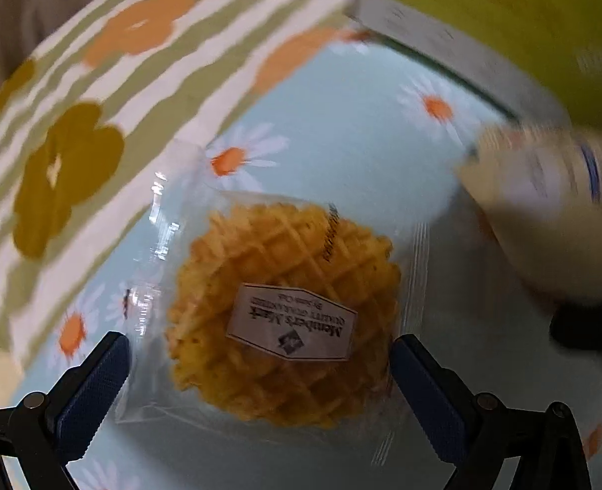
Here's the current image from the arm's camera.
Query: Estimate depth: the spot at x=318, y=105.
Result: 16.7 cm.
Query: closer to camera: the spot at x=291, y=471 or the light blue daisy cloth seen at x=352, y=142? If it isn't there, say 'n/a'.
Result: It's the spot at x=291, y=471.
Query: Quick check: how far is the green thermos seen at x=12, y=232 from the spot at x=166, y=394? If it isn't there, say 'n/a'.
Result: n/a
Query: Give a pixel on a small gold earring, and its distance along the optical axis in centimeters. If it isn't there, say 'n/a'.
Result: n/a
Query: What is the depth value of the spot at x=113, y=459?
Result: 10.1 cm, roughly.
